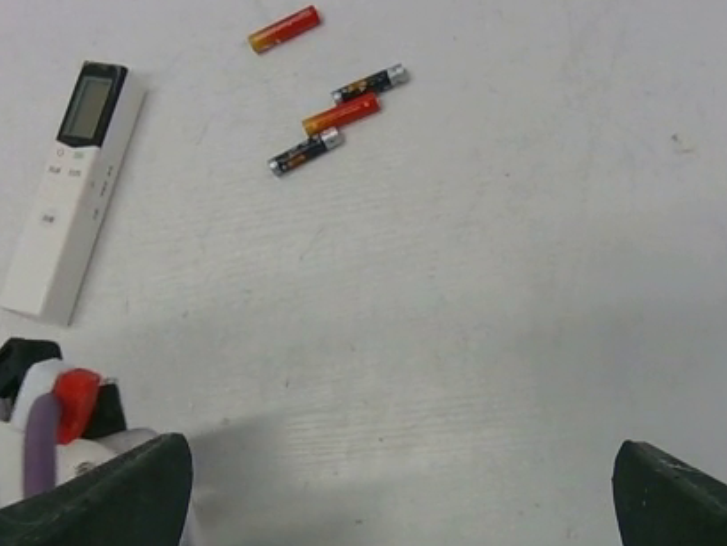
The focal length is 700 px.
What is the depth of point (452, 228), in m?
0.366
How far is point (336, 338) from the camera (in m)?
0.363
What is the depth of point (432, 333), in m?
0.356
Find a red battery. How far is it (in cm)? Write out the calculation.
Location: (303, 20)
Opposite edges: (251, 46), (318, 13)
Span in pixels = √((318 − 251)² + (46 − 13)²) = 75 px
True span ≈ 4.3 cm
Depth = focal length × true span ÷ span in pixels = 700 × 4.3 ÷ 75 = 40.1 cm
